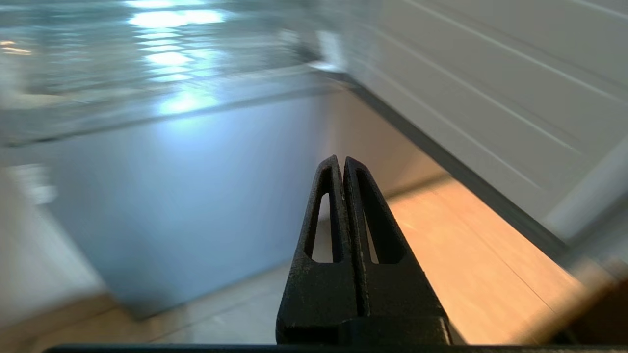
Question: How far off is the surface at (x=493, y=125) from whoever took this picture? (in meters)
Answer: About 0.362 meters.

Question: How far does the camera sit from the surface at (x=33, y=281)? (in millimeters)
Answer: About 761 millimeters.

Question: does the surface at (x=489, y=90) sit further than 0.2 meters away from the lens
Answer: Yes.

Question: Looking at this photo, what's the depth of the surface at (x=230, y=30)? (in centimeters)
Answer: About 55.8 centimeters.

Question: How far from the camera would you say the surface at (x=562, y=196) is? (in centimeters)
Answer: About 32.6 centimeters.

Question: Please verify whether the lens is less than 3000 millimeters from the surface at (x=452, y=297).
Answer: Yes.

